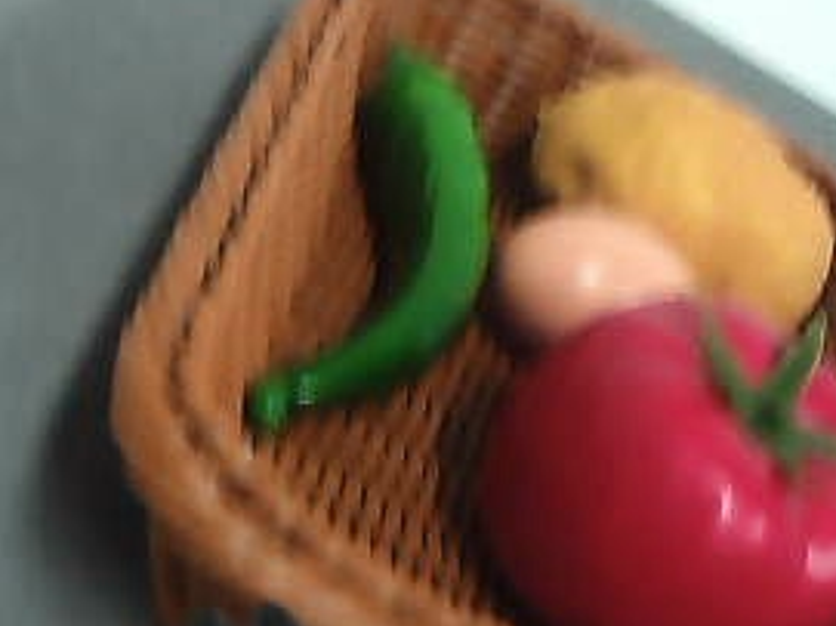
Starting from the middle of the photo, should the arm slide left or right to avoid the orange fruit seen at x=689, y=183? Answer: left
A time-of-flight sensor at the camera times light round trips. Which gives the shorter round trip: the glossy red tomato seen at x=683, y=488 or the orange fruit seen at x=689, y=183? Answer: the glossy red tomato
